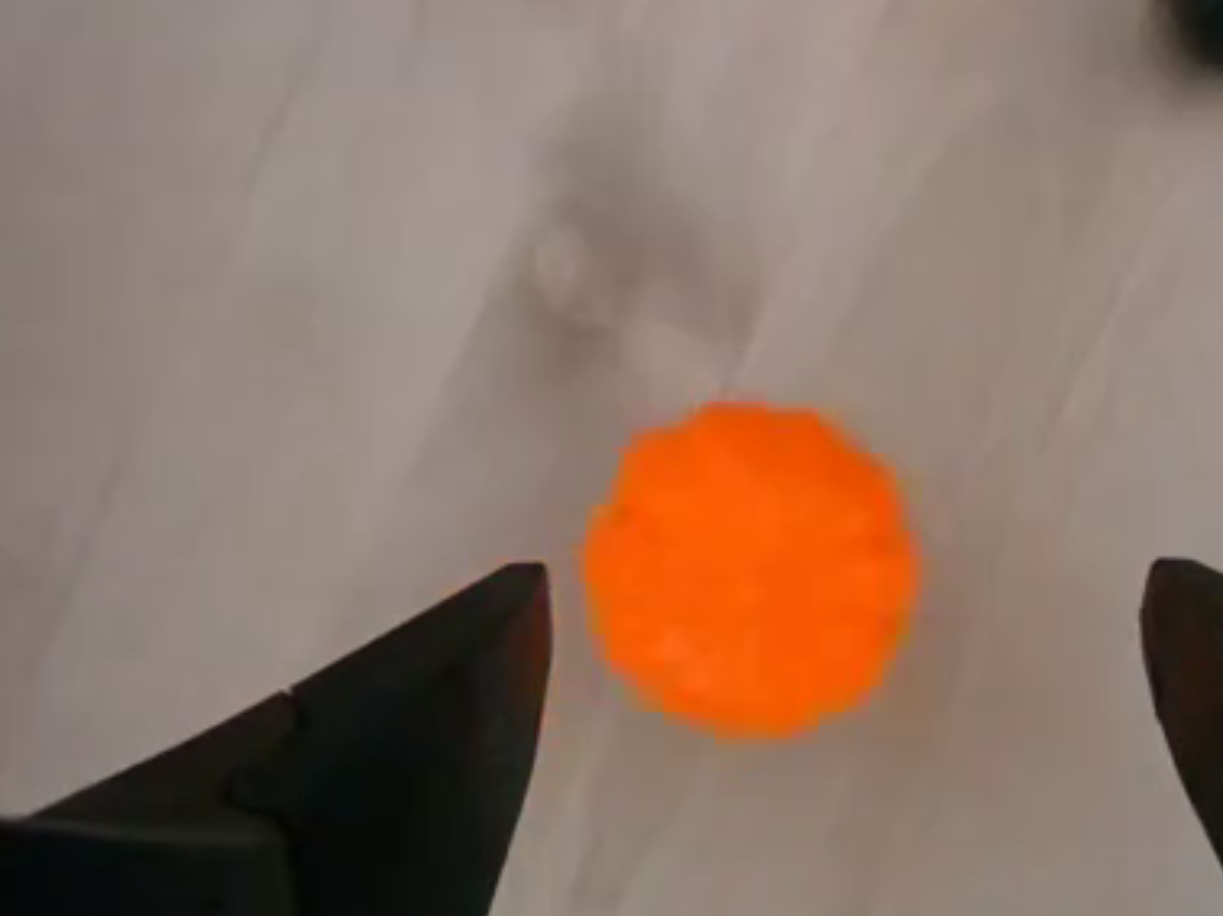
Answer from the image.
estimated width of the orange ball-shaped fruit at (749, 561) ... 5.0 centimetres
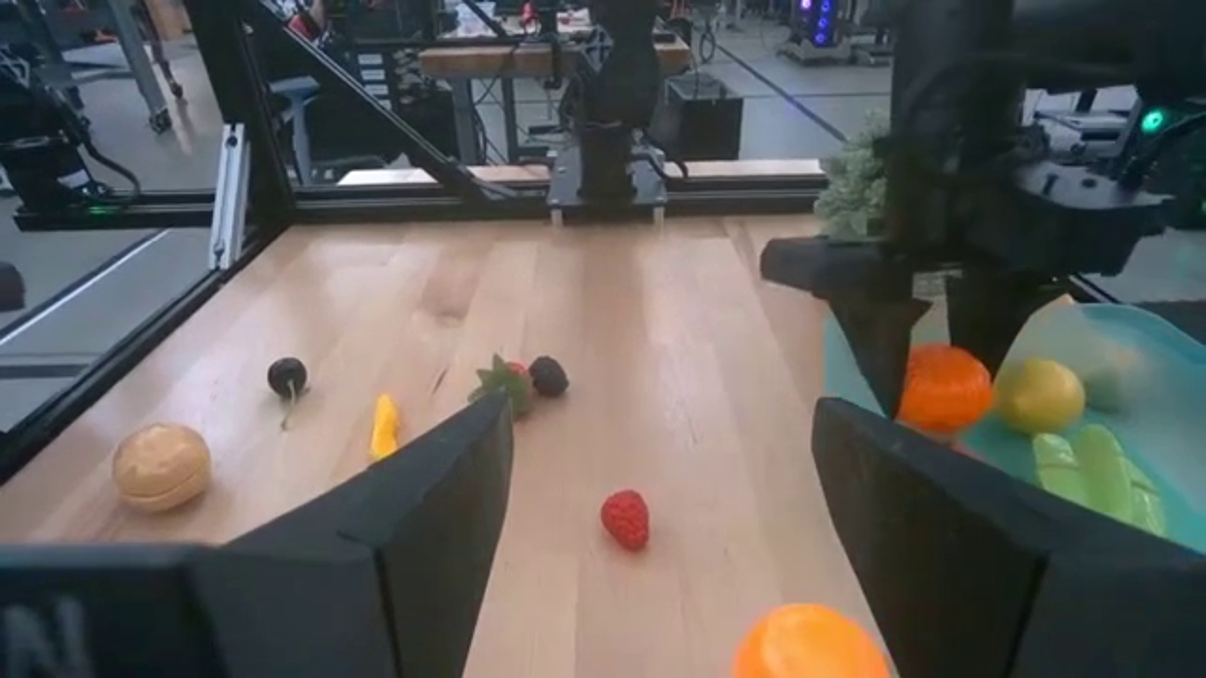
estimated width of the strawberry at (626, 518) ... 2.4 centimetres
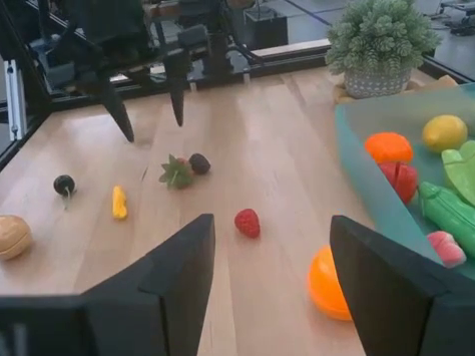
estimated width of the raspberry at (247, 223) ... 2.4 centimetres
